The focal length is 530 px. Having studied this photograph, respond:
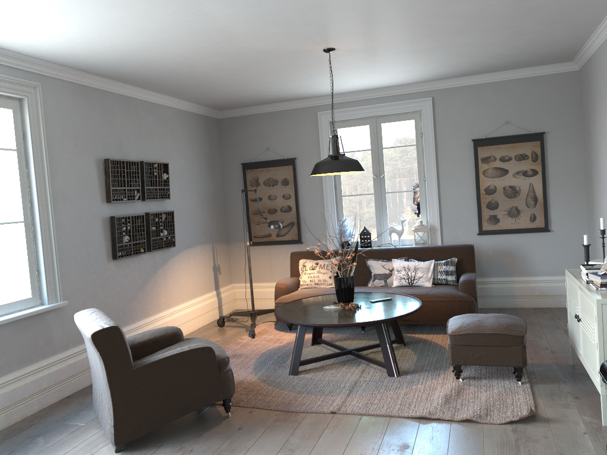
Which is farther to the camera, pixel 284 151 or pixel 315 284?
pixel 284 151

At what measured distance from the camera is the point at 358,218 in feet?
22.2

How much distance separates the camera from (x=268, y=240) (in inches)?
280

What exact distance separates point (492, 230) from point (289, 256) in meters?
2.59

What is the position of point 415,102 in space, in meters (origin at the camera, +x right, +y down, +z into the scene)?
(1.36, -1.48, 6.37)

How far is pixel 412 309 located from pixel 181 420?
1.99 meters

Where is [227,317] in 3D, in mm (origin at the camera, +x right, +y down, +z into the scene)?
(-904, 1106, 6237)

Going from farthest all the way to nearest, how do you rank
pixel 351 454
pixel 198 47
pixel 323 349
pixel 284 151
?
pixel 284 151 → pixel 323 349 → pixel 198 47 → pixel 351 454

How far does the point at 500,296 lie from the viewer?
6211mm

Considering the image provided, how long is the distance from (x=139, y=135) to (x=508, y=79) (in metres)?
4.18

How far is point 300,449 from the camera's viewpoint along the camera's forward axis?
310 cm

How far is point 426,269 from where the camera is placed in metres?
5.60

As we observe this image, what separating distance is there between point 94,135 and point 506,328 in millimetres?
3901

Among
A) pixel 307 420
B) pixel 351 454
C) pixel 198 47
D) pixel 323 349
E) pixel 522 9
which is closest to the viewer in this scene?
pixel 351 454

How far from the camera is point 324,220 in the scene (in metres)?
6.87

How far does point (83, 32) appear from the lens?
12.0 ft

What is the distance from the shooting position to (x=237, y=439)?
10.8 feet

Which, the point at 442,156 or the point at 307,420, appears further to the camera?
the point at 442,156

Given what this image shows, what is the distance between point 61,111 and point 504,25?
375 cm

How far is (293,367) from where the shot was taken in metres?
4.37

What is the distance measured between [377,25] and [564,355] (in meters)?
3.09

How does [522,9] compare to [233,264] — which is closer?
[522,9]

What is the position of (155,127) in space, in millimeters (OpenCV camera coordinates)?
(-1634, -1066, 5806)
